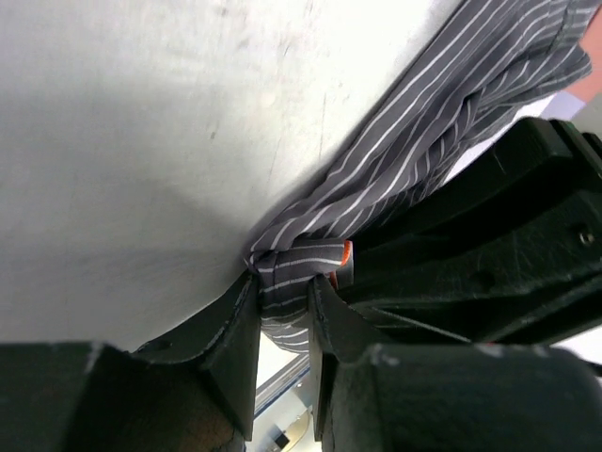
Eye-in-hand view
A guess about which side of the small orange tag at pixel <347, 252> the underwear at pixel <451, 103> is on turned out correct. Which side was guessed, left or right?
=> Right.
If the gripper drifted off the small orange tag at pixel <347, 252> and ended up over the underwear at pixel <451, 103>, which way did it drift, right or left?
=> Right.
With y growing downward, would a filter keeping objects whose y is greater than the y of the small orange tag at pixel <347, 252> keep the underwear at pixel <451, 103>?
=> No.
